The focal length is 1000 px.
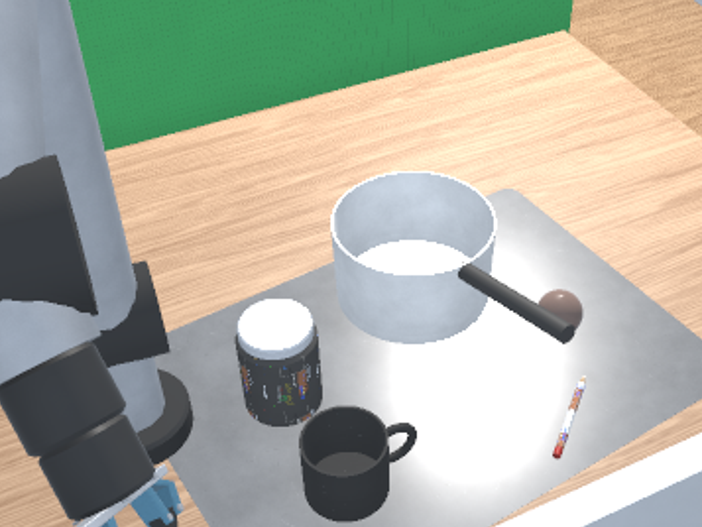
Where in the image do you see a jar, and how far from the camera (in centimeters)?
[280, 362], 104.5 centimeters

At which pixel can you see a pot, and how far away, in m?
(421, 240), 1.344 m

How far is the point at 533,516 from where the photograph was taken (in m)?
0.498

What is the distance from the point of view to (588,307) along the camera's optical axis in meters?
1.241

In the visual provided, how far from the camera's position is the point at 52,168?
0.567 metres

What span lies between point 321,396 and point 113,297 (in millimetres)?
292

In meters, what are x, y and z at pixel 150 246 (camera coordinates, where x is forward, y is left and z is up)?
(1.360, 0.269, 0.022)

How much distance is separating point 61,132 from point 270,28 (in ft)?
2.612

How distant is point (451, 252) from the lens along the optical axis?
1.323m

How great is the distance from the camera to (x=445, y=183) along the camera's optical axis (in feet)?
4.173

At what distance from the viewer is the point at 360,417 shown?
3.408 ft

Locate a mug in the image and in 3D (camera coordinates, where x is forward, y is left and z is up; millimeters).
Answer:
(349, 451), at (1081, 2, -204)

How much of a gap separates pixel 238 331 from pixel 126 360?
0.400ft

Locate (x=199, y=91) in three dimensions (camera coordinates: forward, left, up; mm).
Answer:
(1538, 229, 261)

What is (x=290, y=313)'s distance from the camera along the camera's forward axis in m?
1.075

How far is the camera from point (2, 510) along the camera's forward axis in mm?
1050
